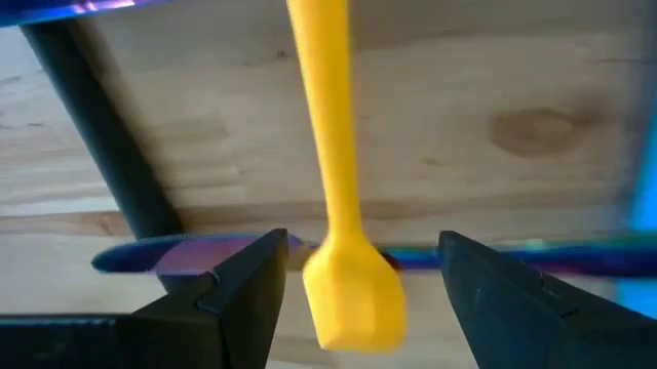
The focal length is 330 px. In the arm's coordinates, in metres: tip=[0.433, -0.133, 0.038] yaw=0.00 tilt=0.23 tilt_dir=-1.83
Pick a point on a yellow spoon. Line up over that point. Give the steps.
Yellow spoon: at (354, 292)
Spot straight below the gripper: (361, 238)
Offset right in the picture: about -0.002 m
Offset up in the picture: about -0.024 m
Picture right, in the arm's axes = (cos(yaw), sin(yaw)) = (cos(0.00), sin(0.00)) = (1.000, 0.000)
Picture up, in the arm's axes = (-sin(yaw), cos(yaw)) = (0.000, 1.000)
Move = offset right * picture right + offset up * picture up = -0.002 * (1.000, 0.000) + (-0.024) * (0.000, 1.000) = (-0.002, -0.024) m
Goal = tip + move = (0.433, -0.133) + (-0.002, -0.024) = (0.431, -0.157) m
Length of the move = sqrt((-0.002)^2 + (-0.024)^2) = 0.024 m
Already lined up (within 0.02 m)? 0.024 >= 0.02, so no
